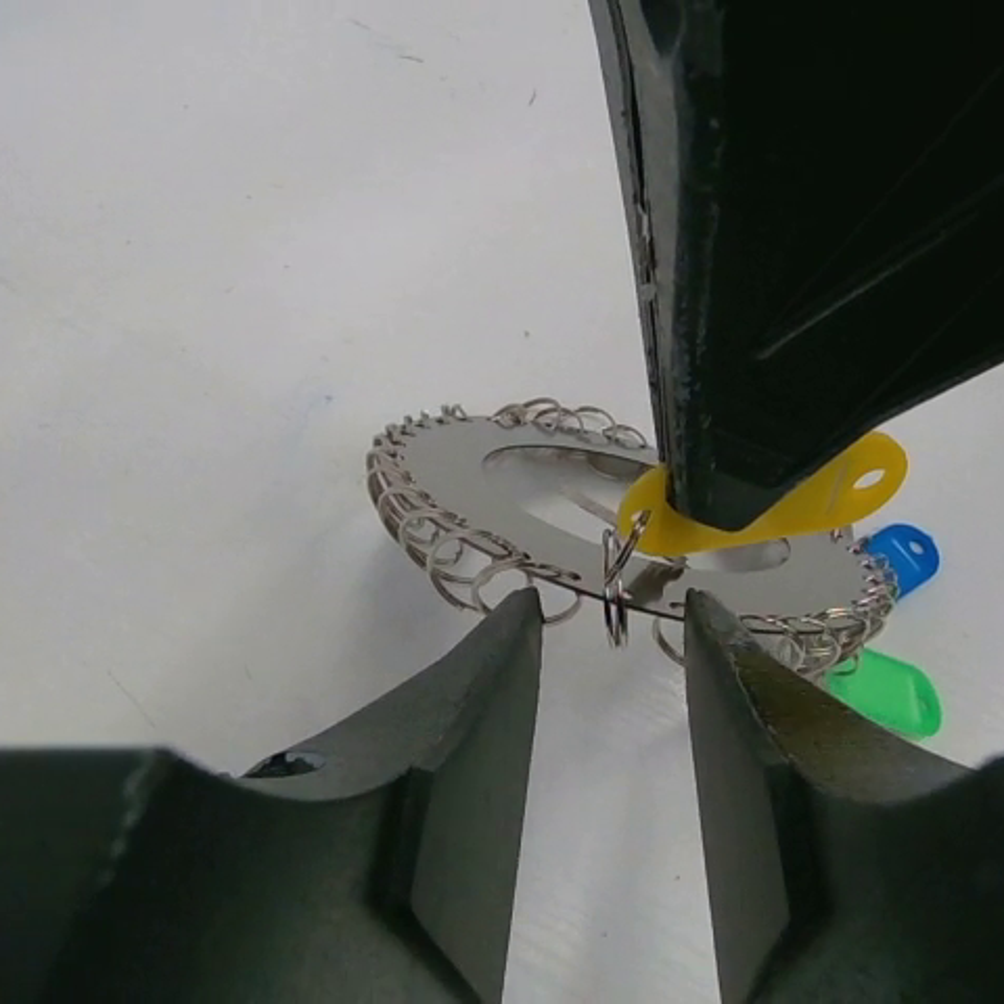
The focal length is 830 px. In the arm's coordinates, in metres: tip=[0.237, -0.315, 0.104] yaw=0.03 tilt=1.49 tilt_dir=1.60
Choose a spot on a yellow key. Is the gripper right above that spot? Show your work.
Yellow key: pixel (843, 492)
Where the gripper would land: (592, 617)
Error right in the image ≈ 0.039 m
Error up in the image ≈ 0.012 m
Image right, in the arm's axes = (cos(yaw), sin(yaw)) = (cos(0.03), sin(0.03)) = (1.000, 0.030)
Image up, in the arm's axes = (-sin(yaw), cos(yaw)) = (-0.030, 1.000)
Move = error right × image right + error up × image up = 0.039 × (1.000, 0.030) + 0.012 × (-0.030, 1.000) = (0.039, 0.013) m
New position = tip + move = (0.237, -0.315) + (0.039, 0.013) = (0.276, -0.302) m
Length of the move = √(0.039² + 0.013²) = 0.041 m
Lined up (within 0.02 m)? 0.041 ≥ 0.02, so no
